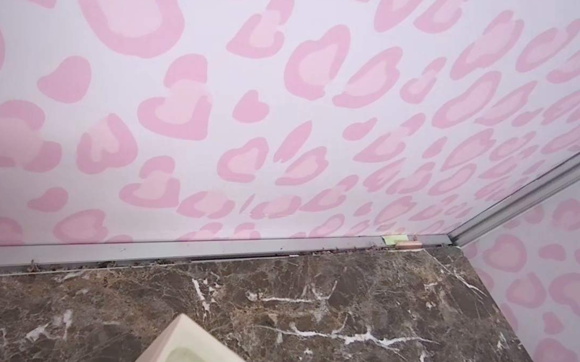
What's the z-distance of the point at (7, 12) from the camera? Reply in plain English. The z-distance from the camera to the point at (7, 12) is 18.3 cm.
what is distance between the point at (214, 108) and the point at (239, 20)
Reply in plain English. Between the point at (214, 108) and the point at (239, 20), the distance is 7.0 cm.
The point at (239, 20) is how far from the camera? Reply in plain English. The range from the camera to the point at (239, 20) is 26.3 cm.
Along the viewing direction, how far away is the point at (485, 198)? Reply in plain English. The distance between the lens and the point at (485, 198) is 77.4 cm.
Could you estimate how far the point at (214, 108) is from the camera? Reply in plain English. Seen from the camera, the point at (214, 108) lies at a depth of 30.8 cm.
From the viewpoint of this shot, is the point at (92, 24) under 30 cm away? yes
